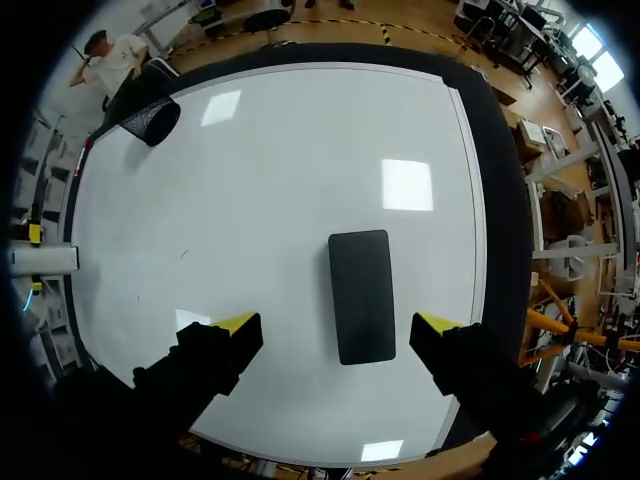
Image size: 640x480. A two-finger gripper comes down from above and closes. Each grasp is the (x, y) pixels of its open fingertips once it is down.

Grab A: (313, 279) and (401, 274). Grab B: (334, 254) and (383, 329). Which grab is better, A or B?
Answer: A

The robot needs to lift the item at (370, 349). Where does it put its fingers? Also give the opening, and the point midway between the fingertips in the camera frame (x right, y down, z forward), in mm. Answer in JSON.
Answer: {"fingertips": [[322, 299], [397, 290]], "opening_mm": 68, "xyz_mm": [25, 49, 182]}

